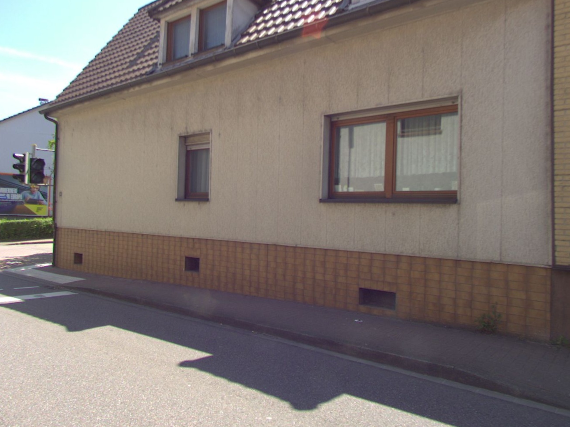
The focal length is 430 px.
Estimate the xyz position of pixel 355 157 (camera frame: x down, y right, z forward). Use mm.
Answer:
(-924, 1177, 7506)

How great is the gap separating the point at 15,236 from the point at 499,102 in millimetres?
25933

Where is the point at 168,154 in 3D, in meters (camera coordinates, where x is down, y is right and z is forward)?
(-1.28, -2.59, 9.44)

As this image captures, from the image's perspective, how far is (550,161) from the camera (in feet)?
17.7

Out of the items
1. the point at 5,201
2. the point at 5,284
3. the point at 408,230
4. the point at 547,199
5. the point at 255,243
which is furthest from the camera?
the point at 5,201

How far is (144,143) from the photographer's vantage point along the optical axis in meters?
9.99

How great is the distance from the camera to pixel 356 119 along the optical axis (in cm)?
712

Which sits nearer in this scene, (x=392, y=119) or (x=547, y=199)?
(x=547, y=199)

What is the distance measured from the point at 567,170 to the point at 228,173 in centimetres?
534

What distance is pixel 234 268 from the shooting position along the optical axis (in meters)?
8.25

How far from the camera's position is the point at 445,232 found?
238 inches

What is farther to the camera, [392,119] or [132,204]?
[132,204]

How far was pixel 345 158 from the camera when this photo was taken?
7602mm

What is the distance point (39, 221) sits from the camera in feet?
78.6

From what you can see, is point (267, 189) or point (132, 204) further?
point (132, 204)

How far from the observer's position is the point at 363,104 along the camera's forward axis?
678 cm

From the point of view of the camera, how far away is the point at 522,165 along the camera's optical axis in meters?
5.55

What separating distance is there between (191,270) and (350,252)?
375 centimetres

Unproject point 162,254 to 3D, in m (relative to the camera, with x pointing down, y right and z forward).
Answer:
(0.89, -2.76, 9.54)

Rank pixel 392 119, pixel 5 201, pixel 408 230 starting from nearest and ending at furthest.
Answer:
pixel 408 230 < pixel 392 119 < pixel 5 201

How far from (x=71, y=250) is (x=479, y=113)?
425 inches

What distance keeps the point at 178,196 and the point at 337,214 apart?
394 centimetres

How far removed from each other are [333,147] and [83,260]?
797cm
